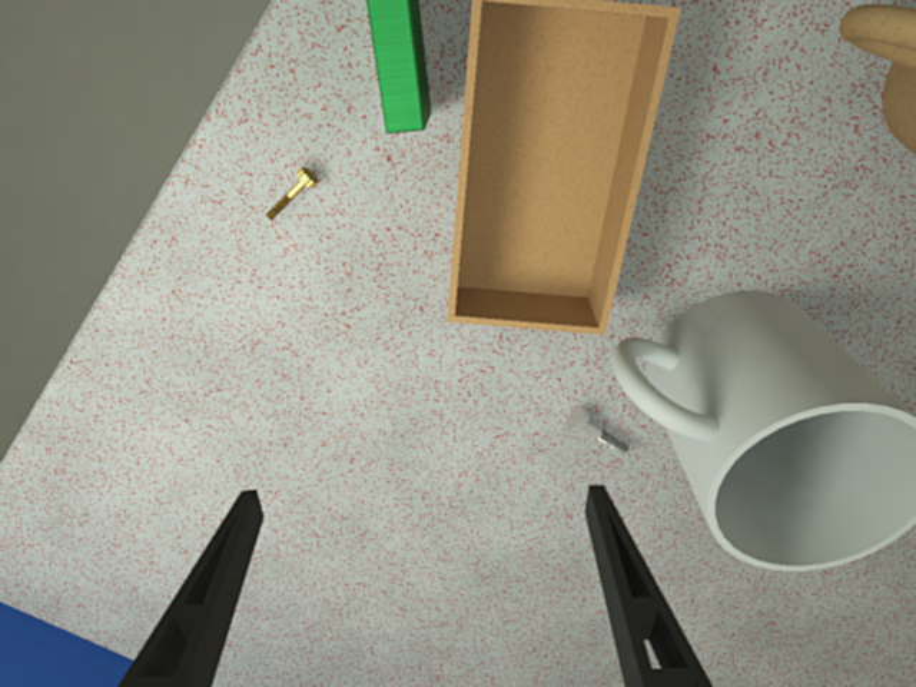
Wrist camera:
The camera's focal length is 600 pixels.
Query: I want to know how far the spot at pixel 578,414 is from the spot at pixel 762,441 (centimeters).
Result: Approximately 9.4 centimetres.
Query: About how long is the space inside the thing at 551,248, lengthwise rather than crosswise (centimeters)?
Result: Approximately 11.8 centimetres.
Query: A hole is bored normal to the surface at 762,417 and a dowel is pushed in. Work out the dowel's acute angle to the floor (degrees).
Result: Approximately 0 degrees.
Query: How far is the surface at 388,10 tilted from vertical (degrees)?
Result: Approximately 90 degrees.
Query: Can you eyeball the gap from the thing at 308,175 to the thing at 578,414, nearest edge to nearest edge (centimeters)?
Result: Approximately 17.1 centimetres.
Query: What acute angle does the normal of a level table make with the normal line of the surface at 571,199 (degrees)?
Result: Approximately 0 degrees.
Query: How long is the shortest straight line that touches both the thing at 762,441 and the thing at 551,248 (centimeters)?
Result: Approximately 0.7 centimetres.
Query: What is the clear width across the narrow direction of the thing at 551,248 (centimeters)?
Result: Approximately 6.3 centimetres.
